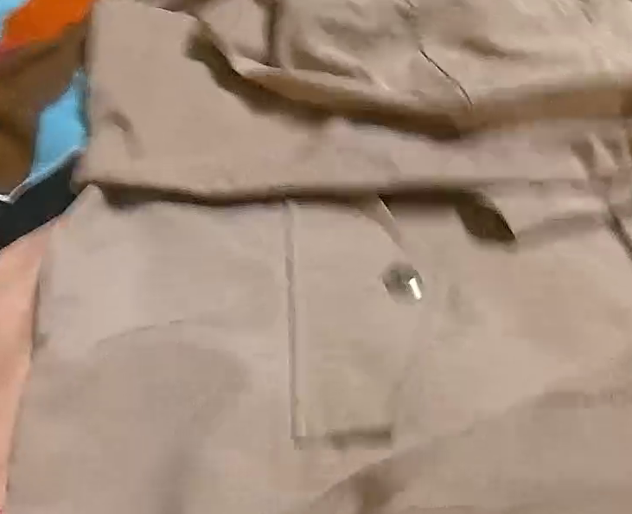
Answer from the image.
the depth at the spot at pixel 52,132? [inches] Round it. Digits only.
14
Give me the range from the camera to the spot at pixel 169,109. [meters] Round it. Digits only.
0.37
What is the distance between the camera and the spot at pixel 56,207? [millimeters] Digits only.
316
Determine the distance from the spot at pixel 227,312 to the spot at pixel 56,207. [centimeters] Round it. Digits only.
13
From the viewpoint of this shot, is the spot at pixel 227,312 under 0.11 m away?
no
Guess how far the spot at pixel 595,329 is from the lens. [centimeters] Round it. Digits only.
25
